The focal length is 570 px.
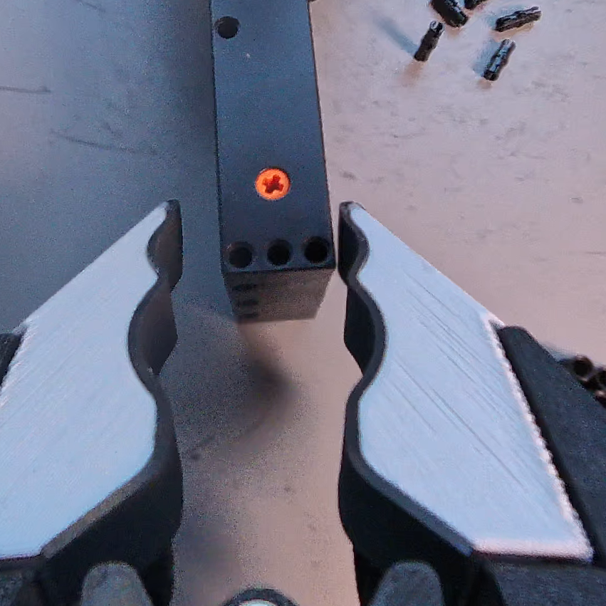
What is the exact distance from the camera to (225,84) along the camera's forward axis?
128 millimetres

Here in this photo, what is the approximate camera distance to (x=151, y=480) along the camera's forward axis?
0.070 metres

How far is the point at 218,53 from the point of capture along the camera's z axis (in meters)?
0.129

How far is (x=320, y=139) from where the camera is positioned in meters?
0.126

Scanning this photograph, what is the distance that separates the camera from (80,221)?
0.171 metres

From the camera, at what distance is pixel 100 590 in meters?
0.059
